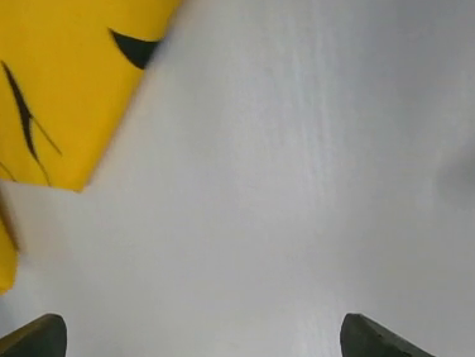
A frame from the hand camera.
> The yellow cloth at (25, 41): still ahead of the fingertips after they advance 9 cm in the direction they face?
yes
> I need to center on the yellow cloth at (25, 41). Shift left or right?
I'm going with left.
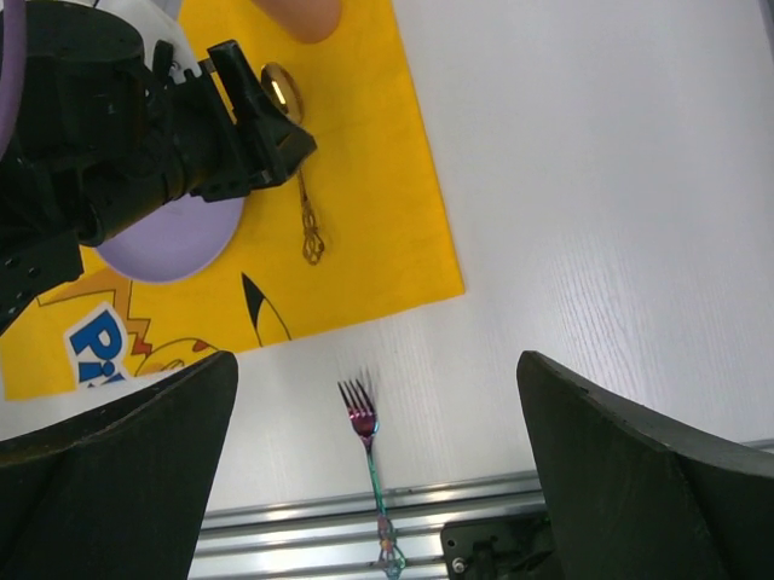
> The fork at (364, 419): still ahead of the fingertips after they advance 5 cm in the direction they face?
yes
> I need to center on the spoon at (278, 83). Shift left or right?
I'm going with left.
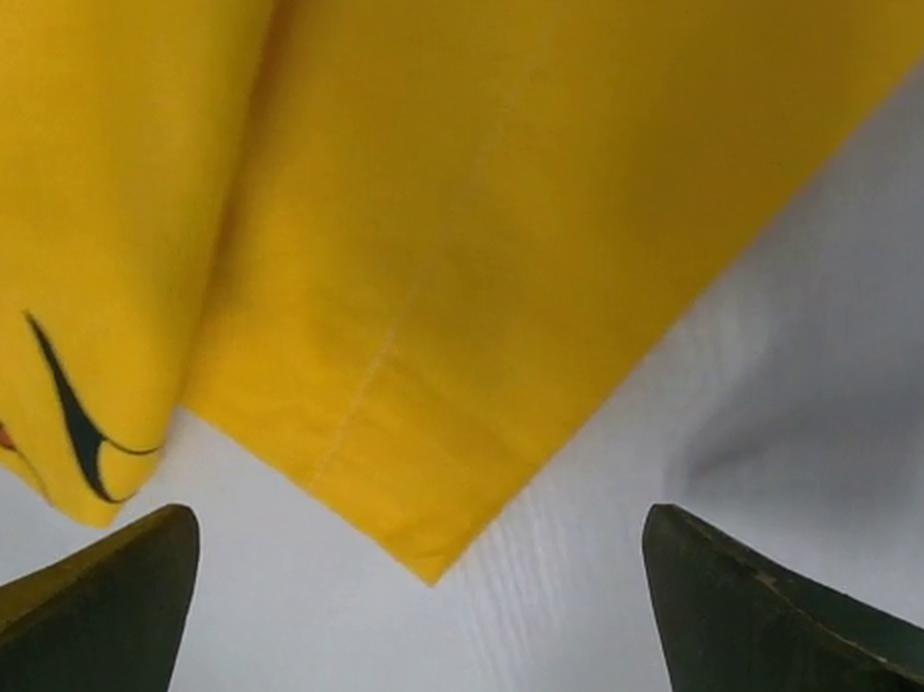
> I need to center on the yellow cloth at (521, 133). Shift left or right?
I'm going with right.
